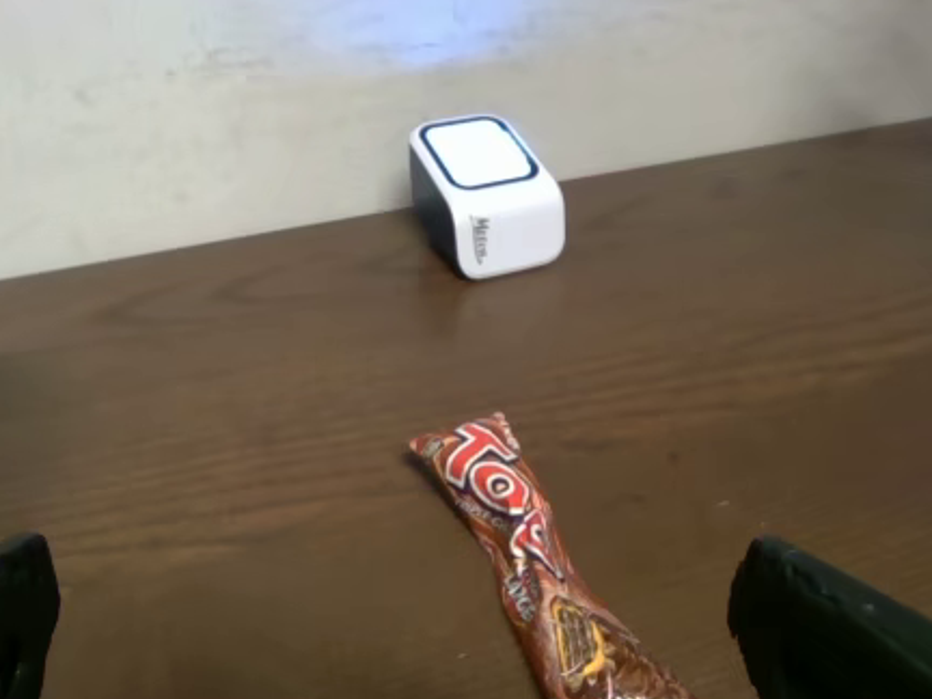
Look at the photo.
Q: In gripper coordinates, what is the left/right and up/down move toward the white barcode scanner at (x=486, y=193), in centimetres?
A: right by 6.8 centimetres, down by 6.1 centimetres
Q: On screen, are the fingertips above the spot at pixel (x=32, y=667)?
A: yes
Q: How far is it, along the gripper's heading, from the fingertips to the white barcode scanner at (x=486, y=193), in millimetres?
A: 417 millimetres
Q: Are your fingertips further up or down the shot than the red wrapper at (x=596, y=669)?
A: up
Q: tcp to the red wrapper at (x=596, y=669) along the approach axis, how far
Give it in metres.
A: 0.089 metres
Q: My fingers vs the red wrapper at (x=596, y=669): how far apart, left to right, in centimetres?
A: right by 7.0 centimetres
